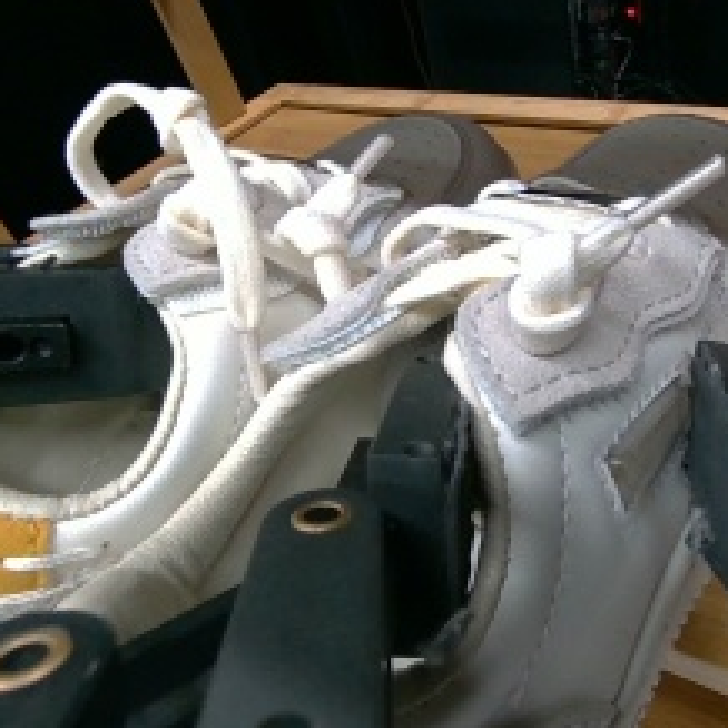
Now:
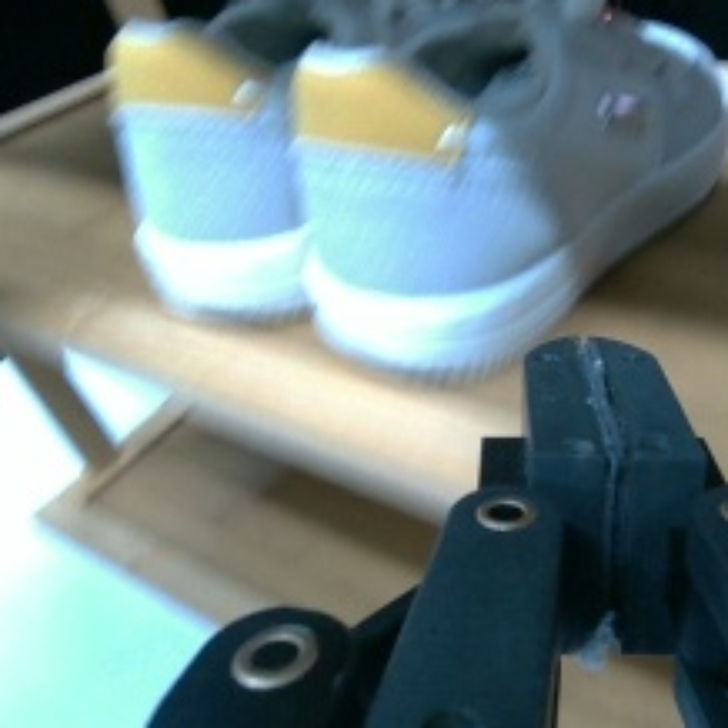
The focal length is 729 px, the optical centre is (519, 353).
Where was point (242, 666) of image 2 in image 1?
on the gripper
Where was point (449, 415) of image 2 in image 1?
hidden
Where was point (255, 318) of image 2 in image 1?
hidden
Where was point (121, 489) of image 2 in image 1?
hidden
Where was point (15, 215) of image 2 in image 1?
hidden
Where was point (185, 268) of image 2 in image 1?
hidden
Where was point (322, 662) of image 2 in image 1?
on the gripper
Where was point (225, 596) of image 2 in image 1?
hidden
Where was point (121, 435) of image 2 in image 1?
hidden
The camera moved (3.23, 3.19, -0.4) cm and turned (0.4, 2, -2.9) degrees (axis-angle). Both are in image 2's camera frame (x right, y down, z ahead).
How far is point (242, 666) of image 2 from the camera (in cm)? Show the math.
In image 1: it moves with the camera, so can't triangulate
Estimated depth ≈ 5.3 cm
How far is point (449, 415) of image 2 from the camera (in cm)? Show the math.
In image 1: hidden, so can't triangulate
Estimated depth ≈ 16.2 cm
